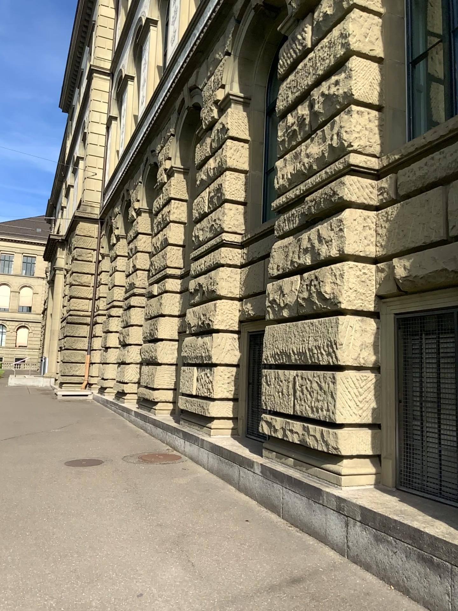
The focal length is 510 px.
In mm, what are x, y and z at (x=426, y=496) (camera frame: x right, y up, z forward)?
(1651, -1638, 4215)

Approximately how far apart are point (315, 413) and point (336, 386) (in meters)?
0.41

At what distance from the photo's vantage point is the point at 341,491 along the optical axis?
4227 millimetres

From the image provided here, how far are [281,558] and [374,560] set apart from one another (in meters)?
0.71

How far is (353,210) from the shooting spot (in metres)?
4.78

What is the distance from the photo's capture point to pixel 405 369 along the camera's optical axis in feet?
14.9

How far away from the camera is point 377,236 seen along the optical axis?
4684 millimetres

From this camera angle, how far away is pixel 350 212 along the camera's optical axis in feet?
15.7

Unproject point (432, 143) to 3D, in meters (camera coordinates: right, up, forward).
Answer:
(1.73, 1.32, 4.31)

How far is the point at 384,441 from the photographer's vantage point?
454 cm

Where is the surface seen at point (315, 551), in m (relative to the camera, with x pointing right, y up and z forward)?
(0.70, -2.03, 4.08)

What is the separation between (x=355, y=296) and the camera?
461cm

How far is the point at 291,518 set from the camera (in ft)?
15.4

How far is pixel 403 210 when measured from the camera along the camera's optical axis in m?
4.51
